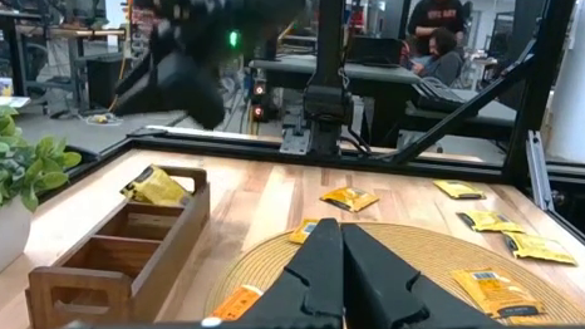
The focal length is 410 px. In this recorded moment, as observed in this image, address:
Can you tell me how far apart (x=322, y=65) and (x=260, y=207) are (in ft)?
0.920

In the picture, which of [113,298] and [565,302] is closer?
[113,298]

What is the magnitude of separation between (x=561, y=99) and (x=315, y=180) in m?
3.223

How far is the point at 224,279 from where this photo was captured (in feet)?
1.438

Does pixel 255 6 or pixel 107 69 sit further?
pixel 107 69

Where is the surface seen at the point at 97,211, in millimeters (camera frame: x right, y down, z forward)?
(-267, 65, 564)

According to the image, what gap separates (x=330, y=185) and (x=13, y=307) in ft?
1.525

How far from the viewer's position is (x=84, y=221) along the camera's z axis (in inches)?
21.15

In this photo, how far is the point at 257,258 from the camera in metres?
0.482

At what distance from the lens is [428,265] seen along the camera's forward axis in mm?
478

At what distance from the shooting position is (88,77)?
3.730 metres

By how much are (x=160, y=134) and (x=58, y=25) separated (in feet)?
11.251

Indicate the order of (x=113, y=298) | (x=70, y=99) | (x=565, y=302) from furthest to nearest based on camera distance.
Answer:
(x=70, y=99) → (x=565, y=302) → (x=113, y=298)

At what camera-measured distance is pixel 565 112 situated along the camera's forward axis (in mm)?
3111

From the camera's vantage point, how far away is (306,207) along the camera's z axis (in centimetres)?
61.4

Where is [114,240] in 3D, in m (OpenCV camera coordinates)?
(-0.167, 0.072, 0.388)

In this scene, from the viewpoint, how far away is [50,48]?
3786 mm

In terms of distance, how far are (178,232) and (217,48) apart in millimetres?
188

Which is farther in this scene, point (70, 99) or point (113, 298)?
point (70, 99)

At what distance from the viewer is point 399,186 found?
71.5 centimetres

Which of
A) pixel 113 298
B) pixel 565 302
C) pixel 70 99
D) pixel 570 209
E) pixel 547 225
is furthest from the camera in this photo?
pixel 70 99

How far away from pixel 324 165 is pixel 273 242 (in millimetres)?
308

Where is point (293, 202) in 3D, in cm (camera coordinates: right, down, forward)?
(0.2, 5.9, 62.9)
